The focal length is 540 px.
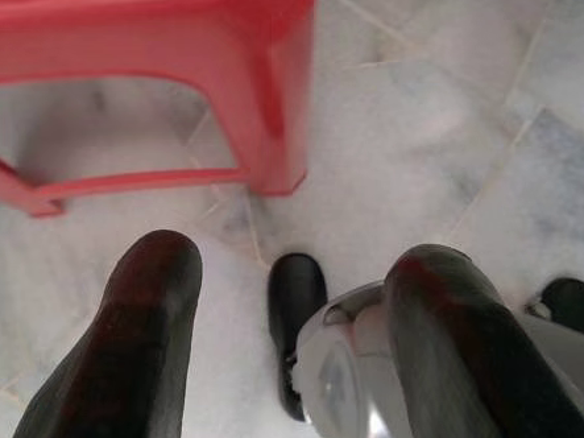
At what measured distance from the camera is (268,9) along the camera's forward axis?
0.229 metres

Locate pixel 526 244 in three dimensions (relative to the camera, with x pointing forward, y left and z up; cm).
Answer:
(67.9, -28.7, -3.3)

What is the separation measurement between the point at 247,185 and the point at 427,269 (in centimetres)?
56.5

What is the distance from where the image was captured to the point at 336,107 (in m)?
0.664

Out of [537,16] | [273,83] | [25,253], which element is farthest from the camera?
[537,16]

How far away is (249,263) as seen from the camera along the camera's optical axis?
2.127 ft

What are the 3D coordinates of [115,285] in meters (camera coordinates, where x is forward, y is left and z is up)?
(0.081, 0.027, -0.010)

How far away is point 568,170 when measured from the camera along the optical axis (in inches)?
27.02

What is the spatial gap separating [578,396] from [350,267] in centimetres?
59.6

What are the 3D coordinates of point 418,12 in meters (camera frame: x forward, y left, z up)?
(0.677, -0.152, 0.249)

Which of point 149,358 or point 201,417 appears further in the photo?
point 201,417

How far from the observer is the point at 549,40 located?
690 millimetres

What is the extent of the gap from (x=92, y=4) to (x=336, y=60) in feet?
1.622

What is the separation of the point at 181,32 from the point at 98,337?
0.179 meters

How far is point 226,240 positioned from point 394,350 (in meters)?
0.552

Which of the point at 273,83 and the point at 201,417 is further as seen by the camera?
the point at 201,417

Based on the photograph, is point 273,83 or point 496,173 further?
point 496,173

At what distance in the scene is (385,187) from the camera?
0.666m

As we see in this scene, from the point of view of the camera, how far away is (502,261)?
676mm

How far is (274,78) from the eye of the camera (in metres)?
0.292

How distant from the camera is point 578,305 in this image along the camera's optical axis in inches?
25.93

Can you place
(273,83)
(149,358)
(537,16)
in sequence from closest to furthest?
(149,358)
(273,83)
(537,16)

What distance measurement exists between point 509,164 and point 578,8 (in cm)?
20.7
